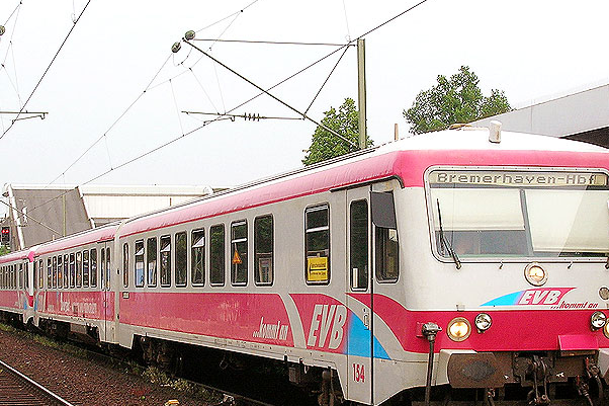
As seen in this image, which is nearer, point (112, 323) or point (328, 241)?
point (328, 241)

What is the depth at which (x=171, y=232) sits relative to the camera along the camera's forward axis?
57.1 ft

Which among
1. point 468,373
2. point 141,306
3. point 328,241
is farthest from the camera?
point 141,306

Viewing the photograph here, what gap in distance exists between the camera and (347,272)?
1087 centimetres

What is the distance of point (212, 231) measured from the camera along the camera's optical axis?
597 inches

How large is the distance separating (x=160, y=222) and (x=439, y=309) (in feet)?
31.2

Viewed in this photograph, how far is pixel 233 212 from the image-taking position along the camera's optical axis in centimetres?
1442

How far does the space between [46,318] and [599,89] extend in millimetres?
21129

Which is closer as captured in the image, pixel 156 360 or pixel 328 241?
pixel 328 241

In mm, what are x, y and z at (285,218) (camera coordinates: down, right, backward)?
(178, -220, -12515)

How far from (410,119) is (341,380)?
228 ft

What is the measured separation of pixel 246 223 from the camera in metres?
13.9

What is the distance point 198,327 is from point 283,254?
3705 millimetres

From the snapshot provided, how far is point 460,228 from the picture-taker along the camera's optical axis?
9870 millimetres

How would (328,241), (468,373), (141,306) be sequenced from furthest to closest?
(141,306)
(328,241)
(468,373)

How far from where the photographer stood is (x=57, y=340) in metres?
32.7

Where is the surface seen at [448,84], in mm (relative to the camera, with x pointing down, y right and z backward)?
(-8695, 10598, -79048)

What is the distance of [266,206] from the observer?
1313 centimetres

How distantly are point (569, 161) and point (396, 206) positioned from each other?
70.5 inches

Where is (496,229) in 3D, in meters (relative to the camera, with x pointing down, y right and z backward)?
(0.25, 1.78, -9.94)

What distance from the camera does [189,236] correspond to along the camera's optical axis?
16.3 meters

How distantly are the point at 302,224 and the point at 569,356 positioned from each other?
3475 mm

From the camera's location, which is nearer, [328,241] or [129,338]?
[328,241]
